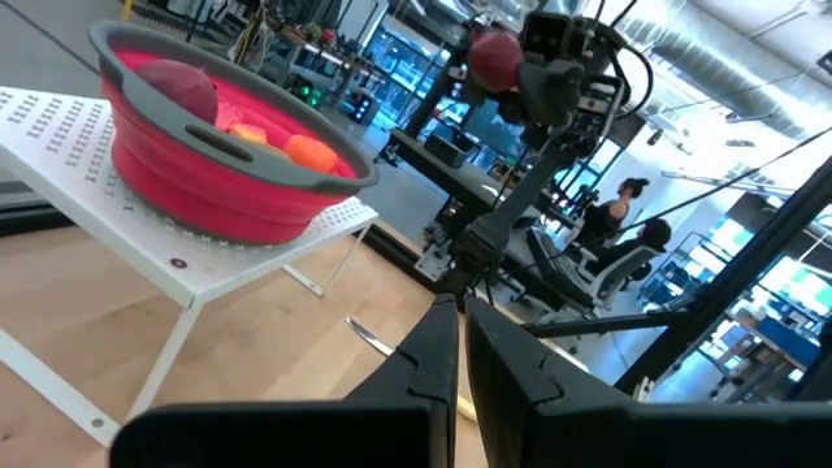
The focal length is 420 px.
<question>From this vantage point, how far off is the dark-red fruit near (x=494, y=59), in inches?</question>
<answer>13.9 in or so.</answer>
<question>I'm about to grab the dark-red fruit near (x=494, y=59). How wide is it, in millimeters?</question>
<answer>I'd estimate 46 mm.</answer>
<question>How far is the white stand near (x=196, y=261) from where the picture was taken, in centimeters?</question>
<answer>Estimated at 24.8 cm.</answer>
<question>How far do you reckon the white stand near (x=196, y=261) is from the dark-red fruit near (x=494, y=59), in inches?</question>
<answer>Around 10.9 in.</answer>
